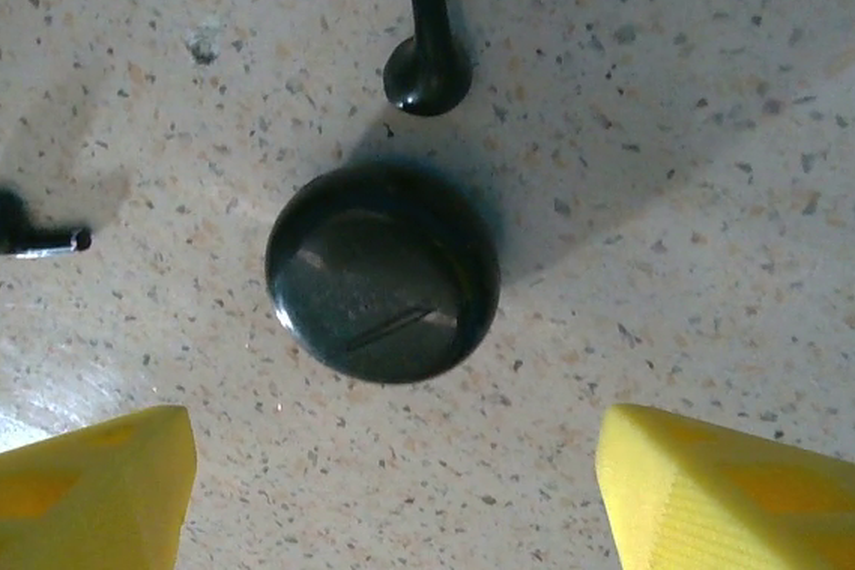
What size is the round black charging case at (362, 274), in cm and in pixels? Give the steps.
Actual size ~ 4.7 cm
Opposite edges: (266, 274), (498, 274)
Apparent size = 498 - 266 = 232 px
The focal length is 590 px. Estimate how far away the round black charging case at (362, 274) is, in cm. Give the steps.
Depth = focal length * actual size / apparent size = 590 * 4.7 / 232 = 12.0 cm
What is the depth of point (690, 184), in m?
0.113
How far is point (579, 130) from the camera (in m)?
0.113
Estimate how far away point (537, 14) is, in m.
0.106
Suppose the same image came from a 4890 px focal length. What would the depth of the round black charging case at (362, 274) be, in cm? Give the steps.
Depth = focal length * actual size / apparent size = 4890 * 4.7 / 232 = 99.1 cm
